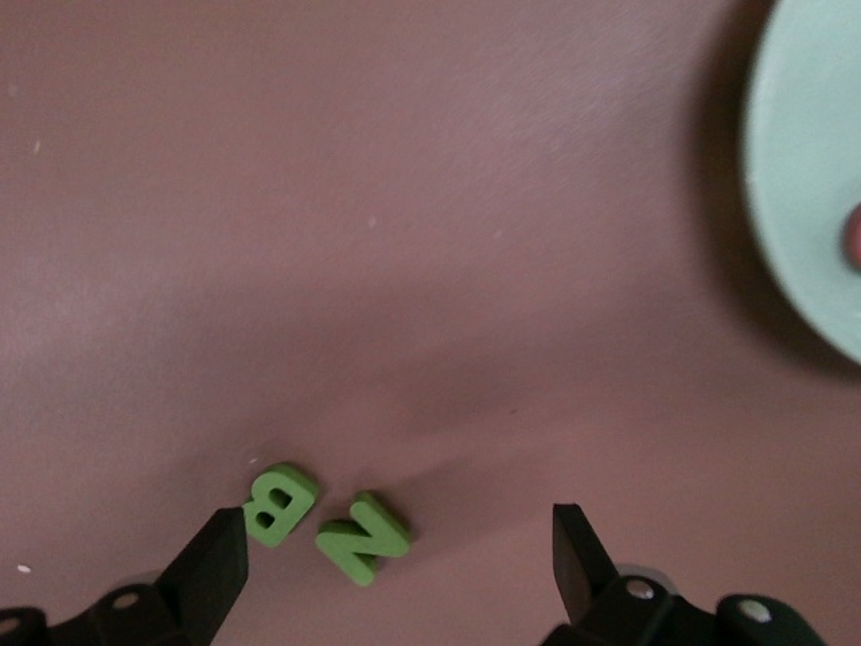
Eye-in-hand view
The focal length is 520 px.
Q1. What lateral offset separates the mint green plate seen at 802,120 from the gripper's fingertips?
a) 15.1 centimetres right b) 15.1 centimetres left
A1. a

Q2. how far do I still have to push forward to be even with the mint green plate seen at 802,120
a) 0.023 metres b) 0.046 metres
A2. b

